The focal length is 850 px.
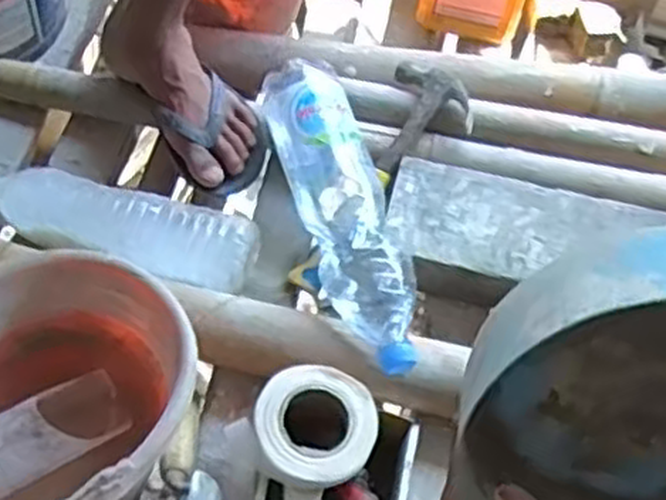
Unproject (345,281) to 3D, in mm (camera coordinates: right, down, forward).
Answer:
(12, 31, 823)

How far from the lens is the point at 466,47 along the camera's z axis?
113.7 centimetres

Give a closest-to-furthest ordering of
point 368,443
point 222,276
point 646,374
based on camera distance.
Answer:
point 646,374, point 368,443, point 222,276

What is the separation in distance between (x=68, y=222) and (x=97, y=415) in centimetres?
21.7

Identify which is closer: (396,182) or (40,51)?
(396,182)

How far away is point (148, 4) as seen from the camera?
2.783ft

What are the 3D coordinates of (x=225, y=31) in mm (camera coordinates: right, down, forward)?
(-128, -258, 1003)

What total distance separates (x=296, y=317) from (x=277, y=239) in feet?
0.528

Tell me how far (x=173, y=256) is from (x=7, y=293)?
18.1 cm

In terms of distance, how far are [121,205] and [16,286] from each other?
166 millimetres

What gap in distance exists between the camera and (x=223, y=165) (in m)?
0.890

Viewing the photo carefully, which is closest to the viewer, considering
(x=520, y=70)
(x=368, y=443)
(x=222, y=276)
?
(x=368, y=443)

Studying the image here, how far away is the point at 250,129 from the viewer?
3.016 ft

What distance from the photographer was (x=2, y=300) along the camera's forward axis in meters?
0.727

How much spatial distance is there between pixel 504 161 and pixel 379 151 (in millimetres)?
136

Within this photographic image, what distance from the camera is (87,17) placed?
3.659ft

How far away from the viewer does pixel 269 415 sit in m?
0.726

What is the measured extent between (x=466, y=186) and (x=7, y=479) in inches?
20.63

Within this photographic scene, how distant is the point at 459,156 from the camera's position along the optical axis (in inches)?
36.41

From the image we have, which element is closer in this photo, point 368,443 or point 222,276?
point 368,443

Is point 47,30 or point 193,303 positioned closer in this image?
point 193,303

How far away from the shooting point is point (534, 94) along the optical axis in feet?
3.263

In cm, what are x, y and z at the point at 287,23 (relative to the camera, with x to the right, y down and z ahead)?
(-5.7, -28.4, 106.6)
